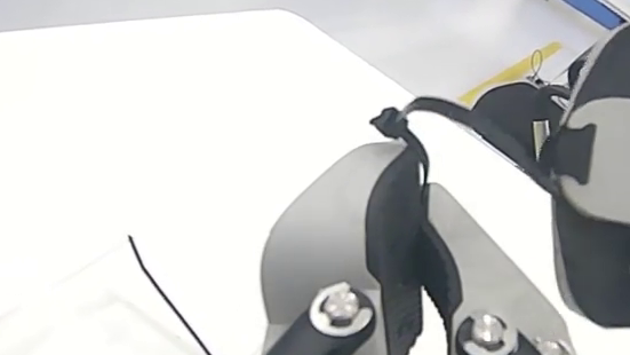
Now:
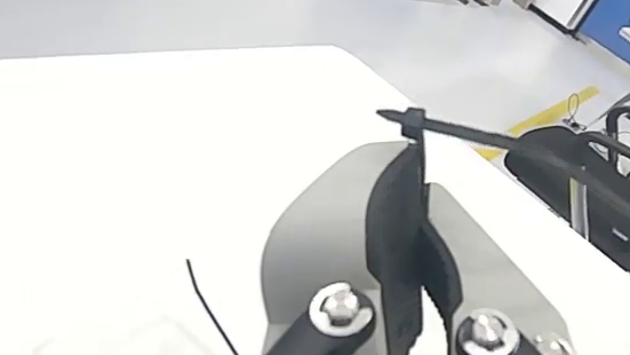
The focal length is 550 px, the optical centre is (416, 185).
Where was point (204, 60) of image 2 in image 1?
[143, 32]
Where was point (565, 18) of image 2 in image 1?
out of view
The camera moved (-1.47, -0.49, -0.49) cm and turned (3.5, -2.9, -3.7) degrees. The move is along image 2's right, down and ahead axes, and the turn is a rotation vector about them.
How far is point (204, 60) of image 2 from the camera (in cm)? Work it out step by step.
In image 1: (143, 32)
Lens distortion: too large to triangulate
Estimated depth: about 56.5 cm
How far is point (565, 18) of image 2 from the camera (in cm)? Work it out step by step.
In image 1: out of view, so can't triangulate
Estimated depth: about 518.3 cm
